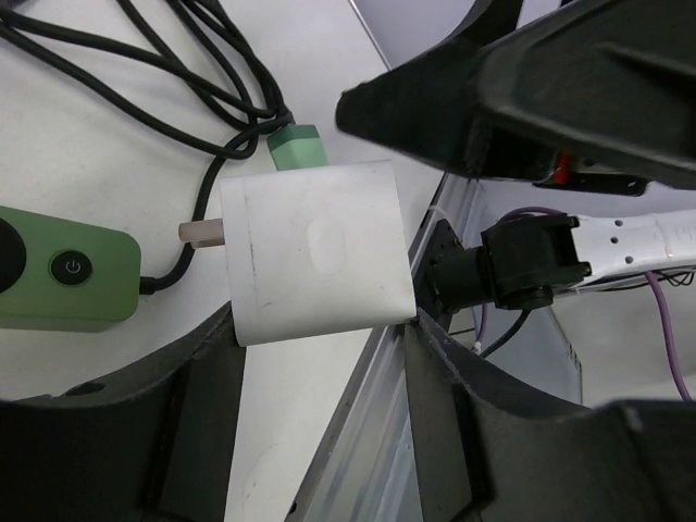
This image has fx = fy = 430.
Seen from the camera, does reaching the white plug from its right put the hand between the green power strip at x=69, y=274 and the white plug?
No

If a pan meant to centre the green power strip went the wrong way, which edge of the view would the green power strip drift toward, right or left?
Left

Towing the green power strip and the white plug away from the lens together, is the green power strip the trailing one?
No

